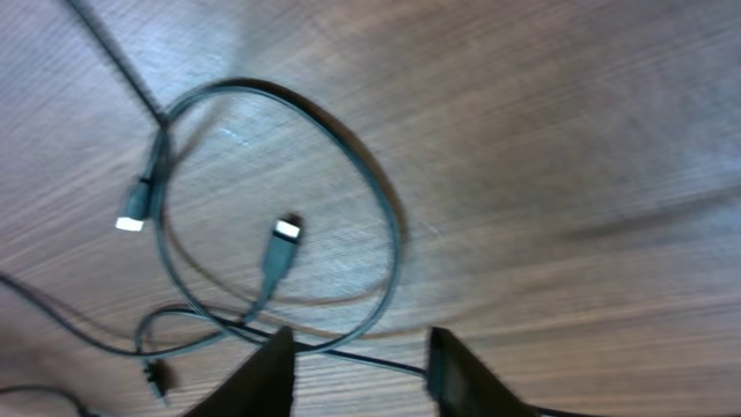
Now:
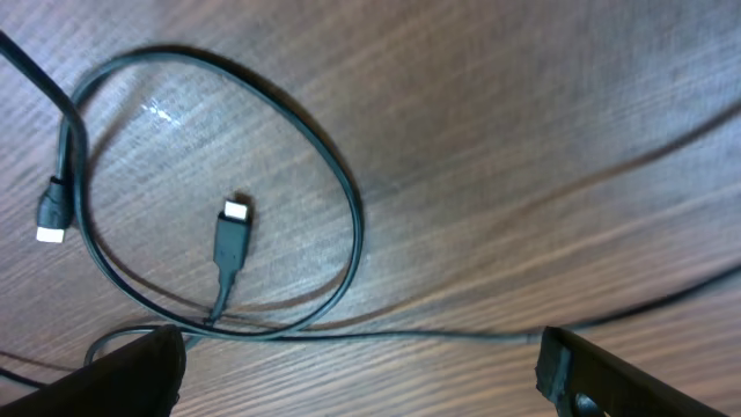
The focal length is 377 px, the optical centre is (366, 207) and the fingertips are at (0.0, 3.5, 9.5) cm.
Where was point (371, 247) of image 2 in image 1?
[403, 280]
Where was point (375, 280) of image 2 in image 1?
[402, 310]
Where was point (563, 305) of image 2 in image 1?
[579, 367]
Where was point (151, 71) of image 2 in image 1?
[237, 102]
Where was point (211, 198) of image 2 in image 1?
[268, 215]
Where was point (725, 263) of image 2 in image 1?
out of view
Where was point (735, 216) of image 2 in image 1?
out of view
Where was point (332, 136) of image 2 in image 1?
[387, 180]
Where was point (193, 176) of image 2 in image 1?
[256, 194]
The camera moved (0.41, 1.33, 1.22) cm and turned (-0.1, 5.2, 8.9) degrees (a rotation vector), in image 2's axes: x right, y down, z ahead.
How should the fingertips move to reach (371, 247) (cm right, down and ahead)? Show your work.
In image 1: (403, 280)
Lens distortion: small
With the camera's turn undone = (403, 280) rotated by (0.1, -5.2, -8.9) degrees = (380, 275)
Parallax in y = 275 - 247 = 28 px
Pixels from centre = 275 - 207 = 68 px
Depth = (focal length × move down - pixels from centre × move ahead) / parallax = (377 × 1.33 - 68 × 1.22) / 28 = (501.41 - 82.96) / 28 = 418.45 / 28 = 14.9 cm
Right of the camera = (x - centre x) × depth / focal length = (371 - 366) × 14.9 / 377 = 0.2 cm
Down from the camera = (y - centre y) × depth / focal length = (247 - 207) × 14.9 / 377 = 1.6 cm
From the fingertips = (right, down, depth) - fingertips = (0.2, 1.6, 14.9) - (0.0, 3.5, 9.5) = (0.2, -1.9, 5.4) cm
Would the fingertips close on that exact spot? no
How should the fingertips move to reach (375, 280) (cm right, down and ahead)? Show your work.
In image 1: (402, 310)
Lens distortion: small
With the camera's turn undone = (402, 310) rotated by (0.1, -5.2, -8.9) degrees = (383, 305)
Parallax in y = 305 - 280 = 25 px
Pixels from centre = 305 - 207 = 98 px
Depth = (focal length × move down - pixels from centre × move ahead) / parallax = (377 × 1.33 - 98 × 1.22) / 25 = (501.41 - 119.56) / 25 = 381.85 / 25 = 15.3 cm
Right of the camera = (x - centre x) × depth / focal length = (375 - 366) × 15.3 / 377 = 0.4 cm
Down from the camera = (y - centre y) × depth / focal length = (280 - 207) × 15.3 / 377 = 3.0 cm
From the fingertips = (right, down, depth) - fingertips = (0.4, 3.0, 15.3) - (0.0, 3.5, 9.5) = (0.4, -0.5, 5.8) cm
Would the fingertips close on that exact spot? no
